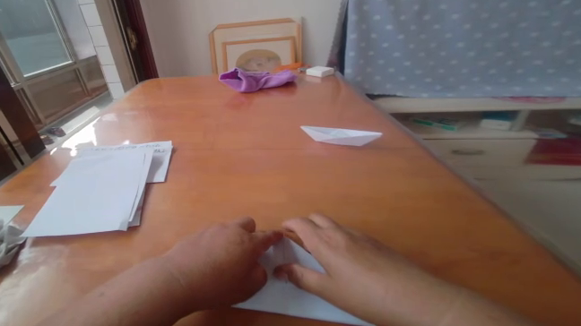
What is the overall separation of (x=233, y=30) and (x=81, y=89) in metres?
2.645

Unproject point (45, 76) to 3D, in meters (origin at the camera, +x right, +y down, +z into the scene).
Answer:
(-2.366, -1.067, 2.117)

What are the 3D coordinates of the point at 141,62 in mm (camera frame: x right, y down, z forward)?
(-710, -650, 1195)

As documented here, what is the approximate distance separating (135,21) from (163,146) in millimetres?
1032

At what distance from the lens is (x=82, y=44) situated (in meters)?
2.450

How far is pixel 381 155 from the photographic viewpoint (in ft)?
1.988

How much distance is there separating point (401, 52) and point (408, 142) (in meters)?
0.960

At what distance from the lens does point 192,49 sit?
137.9cm

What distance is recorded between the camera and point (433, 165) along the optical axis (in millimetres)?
583

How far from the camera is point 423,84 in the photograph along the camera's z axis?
59.95 inches

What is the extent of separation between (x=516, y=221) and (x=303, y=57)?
1.337 metres

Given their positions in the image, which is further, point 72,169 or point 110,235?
point 72,169

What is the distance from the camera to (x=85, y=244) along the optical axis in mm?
366

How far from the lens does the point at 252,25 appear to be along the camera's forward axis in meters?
1.389

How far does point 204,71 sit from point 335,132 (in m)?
1.169

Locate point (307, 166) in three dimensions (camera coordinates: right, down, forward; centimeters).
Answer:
(2.6, 0.4, 56.5)

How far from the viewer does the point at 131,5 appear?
982 mm

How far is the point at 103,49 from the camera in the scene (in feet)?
3.866

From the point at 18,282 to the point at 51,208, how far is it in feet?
0.425
